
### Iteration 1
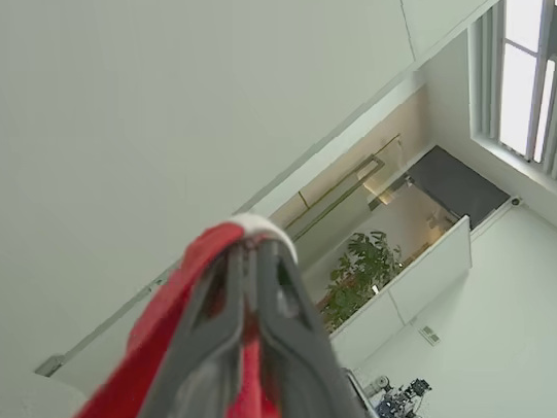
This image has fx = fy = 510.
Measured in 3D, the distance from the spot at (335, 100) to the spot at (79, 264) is 0.55 meters.
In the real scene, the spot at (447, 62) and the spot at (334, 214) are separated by 1.32 meters, point to point.
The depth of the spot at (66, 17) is 0.62 meters.

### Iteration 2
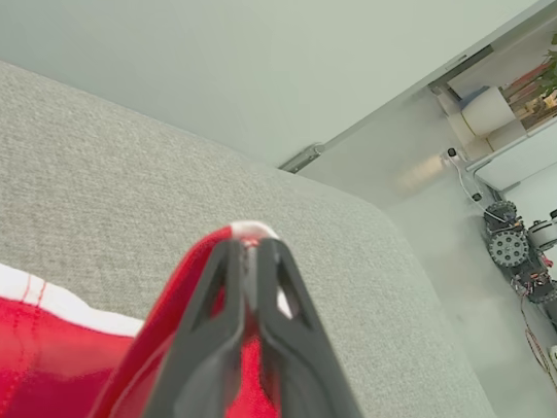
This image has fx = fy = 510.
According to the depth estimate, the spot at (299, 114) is 0.72 meters from the camera.
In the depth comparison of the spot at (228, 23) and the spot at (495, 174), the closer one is the spot at (228, 23).

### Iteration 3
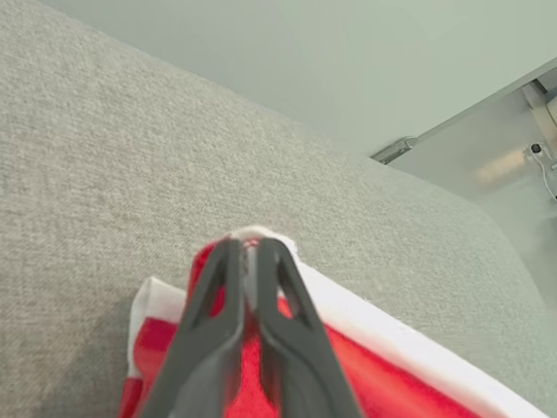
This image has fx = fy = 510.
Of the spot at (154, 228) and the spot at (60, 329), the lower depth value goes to the spot at (60, 329).
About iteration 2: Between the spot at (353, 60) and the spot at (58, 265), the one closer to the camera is the spot at (58, 265).

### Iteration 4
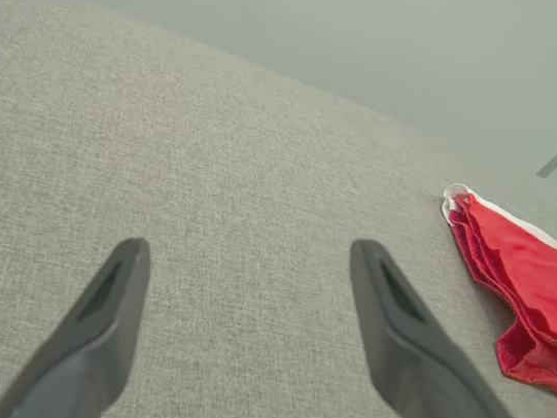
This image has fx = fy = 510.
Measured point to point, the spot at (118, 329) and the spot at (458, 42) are 0.75 meters apart.
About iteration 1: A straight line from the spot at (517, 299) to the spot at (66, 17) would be 3.44 meters long.
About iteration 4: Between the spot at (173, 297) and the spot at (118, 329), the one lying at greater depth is the spot at (173, 297).
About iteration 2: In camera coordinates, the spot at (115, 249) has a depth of 0.19 meters.
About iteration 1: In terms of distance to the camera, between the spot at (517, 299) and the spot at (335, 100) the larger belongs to the spot at (517, 299).
